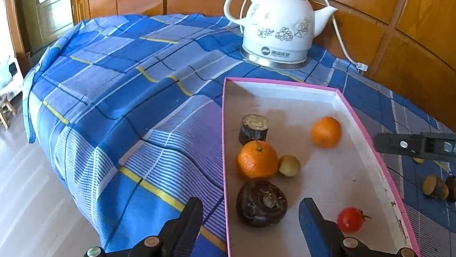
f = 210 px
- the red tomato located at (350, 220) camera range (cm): 16.7
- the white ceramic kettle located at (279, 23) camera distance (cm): 33.0
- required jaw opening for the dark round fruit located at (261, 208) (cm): 4.5
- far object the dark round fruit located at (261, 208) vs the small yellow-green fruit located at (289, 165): small yellow-green fruit
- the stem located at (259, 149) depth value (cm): 19.0
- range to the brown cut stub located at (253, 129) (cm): 22.3
